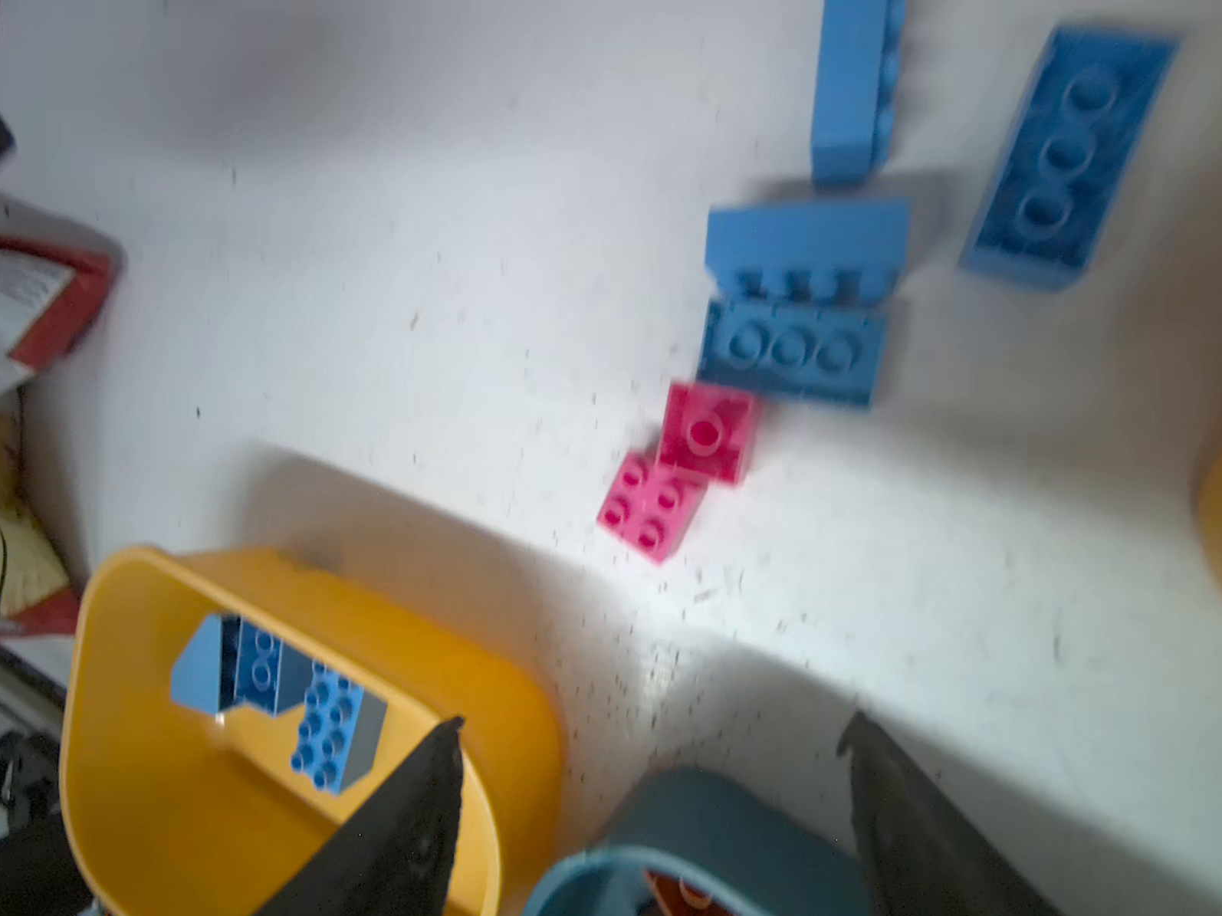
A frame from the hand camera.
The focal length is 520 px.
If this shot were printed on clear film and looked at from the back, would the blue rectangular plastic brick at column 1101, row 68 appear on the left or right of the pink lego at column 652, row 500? left
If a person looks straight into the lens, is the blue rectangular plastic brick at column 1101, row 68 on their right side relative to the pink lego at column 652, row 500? no
